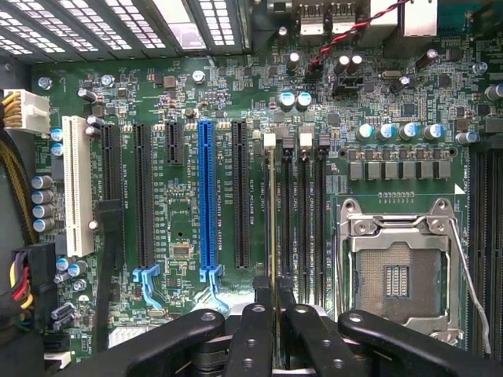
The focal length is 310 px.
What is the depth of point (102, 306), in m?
0.195
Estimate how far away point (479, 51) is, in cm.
18.6
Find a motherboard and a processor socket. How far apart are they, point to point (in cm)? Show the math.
Motherboard: pixel (180, 110), depth ≈ 19.6 cm
Processor socket: pixel (397, 271), depth ≈ 19.0 cm
Difference in the image plane ≈ 16.9 cm
Depth difference = 19.6 - 19.0 = 0.6 cm
Distance = √(difference in the image plane² + depth difference²) = √(16.9² + 0.6²) = 16.9 cm
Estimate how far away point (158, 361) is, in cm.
8.2
